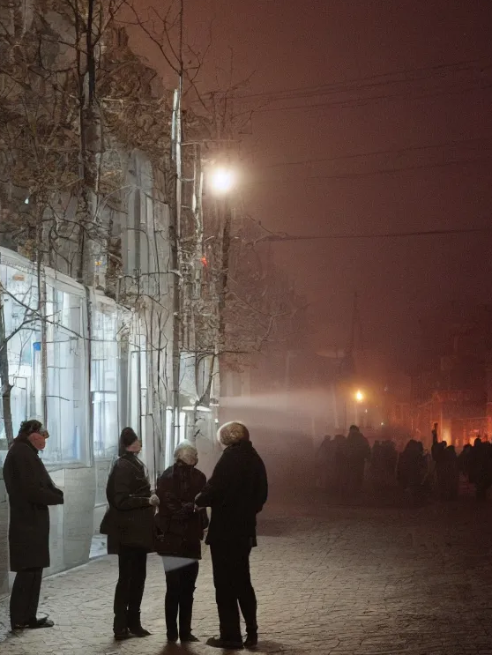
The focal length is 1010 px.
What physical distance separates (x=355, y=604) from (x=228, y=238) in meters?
16.4

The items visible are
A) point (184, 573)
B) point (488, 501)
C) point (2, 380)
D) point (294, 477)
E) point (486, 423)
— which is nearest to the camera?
point (184, 573)

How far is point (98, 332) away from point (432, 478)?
16.9m

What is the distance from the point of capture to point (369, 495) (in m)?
30.7

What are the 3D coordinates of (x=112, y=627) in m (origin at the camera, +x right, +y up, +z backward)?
(-1.28, -2.88, -9.66)

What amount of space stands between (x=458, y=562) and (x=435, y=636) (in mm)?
5498

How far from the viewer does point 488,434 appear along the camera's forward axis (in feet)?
211

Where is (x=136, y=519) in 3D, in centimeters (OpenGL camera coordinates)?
(-100, -175, -913)

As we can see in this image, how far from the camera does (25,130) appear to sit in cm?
1658

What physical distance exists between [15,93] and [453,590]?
11.6 metres

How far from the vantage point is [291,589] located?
11.9 m

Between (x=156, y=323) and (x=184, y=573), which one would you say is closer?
(x=184, y=573)

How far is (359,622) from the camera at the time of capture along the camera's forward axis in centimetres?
956

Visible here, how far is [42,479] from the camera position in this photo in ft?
31.2

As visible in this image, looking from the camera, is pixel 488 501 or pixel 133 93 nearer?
pixel 133 93

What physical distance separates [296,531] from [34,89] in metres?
9.50

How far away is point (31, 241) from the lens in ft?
54.4

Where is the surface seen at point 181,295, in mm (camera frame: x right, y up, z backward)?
(-1476, 723, -22896)

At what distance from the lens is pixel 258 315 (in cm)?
3000

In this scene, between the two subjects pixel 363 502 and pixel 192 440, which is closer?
pixel 192 440

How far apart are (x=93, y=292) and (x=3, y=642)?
8.32 meters

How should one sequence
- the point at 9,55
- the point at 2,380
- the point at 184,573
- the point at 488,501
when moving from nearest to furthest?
the point at 184,573, the point at 2,380, the point at 9,55, the point at 488,501

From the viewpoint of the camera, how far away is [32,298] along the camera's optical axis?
47.2ft
